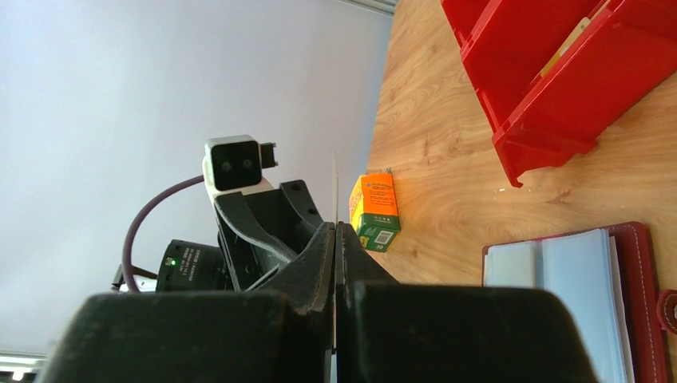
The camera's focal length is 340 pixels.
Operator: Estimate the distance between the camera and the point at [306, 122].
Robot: 874mm from the camera.
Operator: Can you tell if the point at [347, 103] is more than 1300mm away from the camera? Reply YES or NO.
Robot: NO.
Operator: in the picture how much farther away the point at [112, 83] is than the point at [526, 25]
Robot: 491mm more distance.
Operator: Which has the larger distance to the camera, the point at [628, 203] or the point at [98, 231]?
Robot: My answer is the point at [98, 231].
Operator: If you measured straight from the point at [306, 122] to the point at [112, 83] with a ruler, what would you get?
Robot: My estimate is 455mm.
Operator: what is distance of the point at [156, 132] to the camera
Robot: About 803mm.
